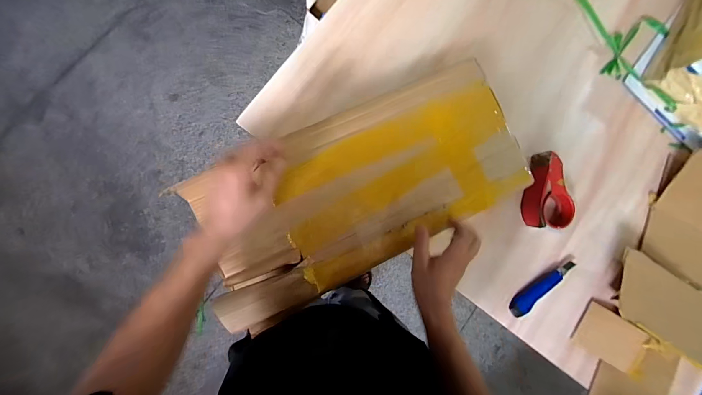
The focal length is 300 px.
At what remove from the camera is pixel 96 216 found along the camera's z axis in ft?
4.02

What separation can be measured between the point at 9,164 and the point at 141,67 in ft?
1.98

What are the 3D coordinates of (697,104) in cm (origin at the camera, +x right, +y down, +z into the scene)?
(78.5, -21.1, 68.9)

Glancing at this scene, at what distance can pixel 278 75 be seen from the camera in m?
0.61

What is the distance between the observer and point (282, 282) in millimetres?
472

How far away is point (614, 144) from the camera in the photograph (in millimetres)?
720

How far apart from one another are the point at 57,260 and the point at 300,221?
1.31m

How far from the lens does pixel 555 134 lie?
28.37 inches

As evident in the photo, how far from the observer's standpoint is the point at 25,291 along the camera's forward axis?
121.1cm

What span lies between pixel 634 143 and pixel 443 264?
66.5cm

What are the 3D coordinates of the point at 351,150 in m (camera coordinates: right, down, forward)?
(0.000, -0.074, 0.473)

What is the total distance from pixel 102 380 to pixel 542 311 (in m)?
0.81

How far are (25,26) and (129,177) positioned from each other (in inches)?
30.53

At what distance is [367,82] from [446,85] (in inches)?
7.29

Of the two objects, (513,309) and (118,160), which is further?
(118,160)

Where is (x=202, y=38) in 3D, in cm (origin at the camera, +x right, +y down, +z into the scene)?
(-64.4, -68.9, 131.6)

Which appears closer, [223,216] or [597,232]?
[223,216]

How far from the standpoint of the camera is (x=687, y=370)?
0.89m

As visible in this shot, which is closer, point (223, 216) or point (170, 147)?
point (223, 216)

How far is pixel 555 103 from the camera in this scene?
0.73 m

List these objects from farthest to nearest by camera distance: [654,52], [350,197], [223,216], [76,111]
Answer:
[76,111], [654,52], [350,197], [223,216]

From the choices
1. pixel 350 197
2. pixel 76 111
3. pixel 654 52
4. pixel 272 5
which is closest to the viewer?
pixel 350 197

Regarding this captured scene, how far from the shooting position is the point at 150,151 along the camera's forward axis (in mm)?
1264
